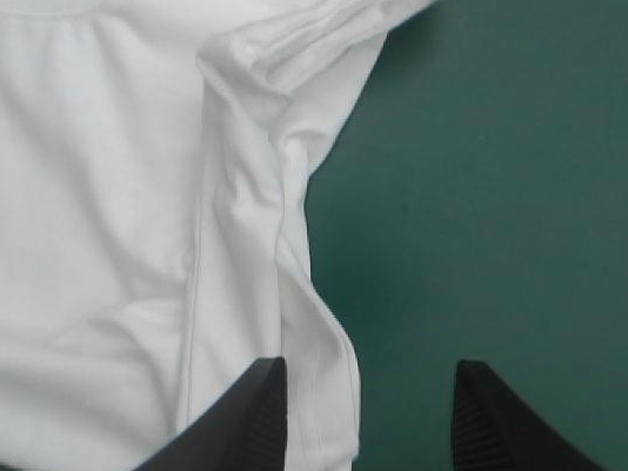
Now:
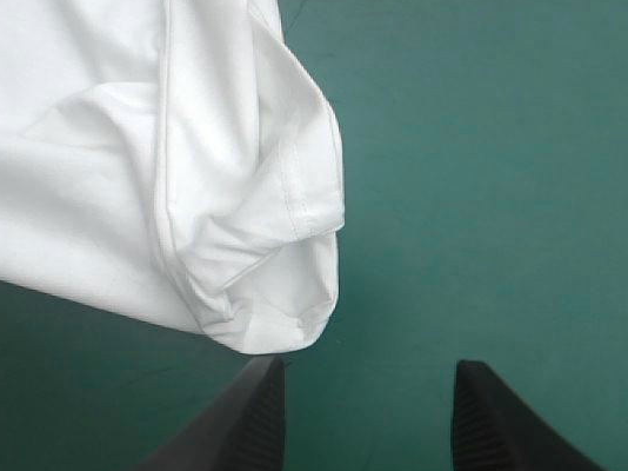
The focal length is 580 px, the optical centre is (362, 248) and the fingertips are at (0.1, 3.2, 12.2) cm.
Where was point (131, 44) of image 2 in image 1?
[161, 263]
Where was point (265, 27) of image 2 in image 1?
[291, 271]
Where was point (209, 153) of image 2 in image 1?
[231, 371]
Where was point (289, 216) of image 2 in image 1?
[305, 455]
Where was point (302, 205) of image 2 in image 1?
[318, 445]
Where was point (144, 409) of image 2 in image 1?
out of view
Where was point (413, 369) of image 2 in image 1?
out of view
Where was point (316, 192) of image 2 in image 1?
[332, 435]
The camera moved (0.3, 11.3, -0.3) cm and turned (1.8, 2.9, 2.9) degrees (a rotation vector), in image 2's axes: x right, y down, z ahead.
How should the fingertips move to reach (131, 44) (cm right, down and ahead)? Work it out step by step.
Match in image 1: (161, 263)
Lens distortion: small
With the camera's turn undone = (161, 263) rotated by (-1.8, -2.9, -2.9) degrees = (129, 293)
Shift in y = 293 - 44 = 249 px
Pixels from centre = 293 - 248 = 45 px
Depth = (focal length * move down - pixels from centre * move ahead) / shift = (580 * 11.3 - 45 * (-0.3)) / 249 = (6554 - (-13.5)) / 249 = 6567.5 / 249 = 26.4 cm
Right of the camera ~ -10.4 cm
Down from the camera ~ -9.1 cm
Offset = (right, down, depth) - fingertips = (-10.4, -9.1, 26.4) - (0.1, 3.2, 12.2) = (-10.5, -12.3, 14.2) cm
Would closing now pinch that exact spot? no
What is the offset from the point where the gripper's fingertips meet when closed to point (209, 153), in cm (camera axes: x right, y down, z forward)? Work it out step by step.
Match in image 1: (231, 371)
Lens distortion: small
With the camera's turn undone = (231, 371) rotated by (-1.8, -2.9, -2.9) degrees = (206, 399)
Shift in y = 399 - 153 = 246 px
Pixels from centre = 399 - 248 = 151 px
Depth = (focal length * move down - pixels from centre * move ahead) / shift = (580 * 11.3 - 151 * (-0.3)) / 246 = (6554 - (-45.3)) / 246 = 6599.3 / 246 = 26.8 cm
Right of the camera = (x - centre x) * depth / focal length = (209 - 362) * 26.8 / 580 = -7.1 cm
Down from the camera = (y - centre y) * depth / focal length = (153 - 248) * 26.8 / 580 = -4.4 cm
Offset = (right, down, depth) - fingertips = (-7.1, -4.4, 26.8) - (0.1, 3.2, 12.2) = (-7.2, -7.6, 14.6) cm
Would closing now pinch that exact spot? no
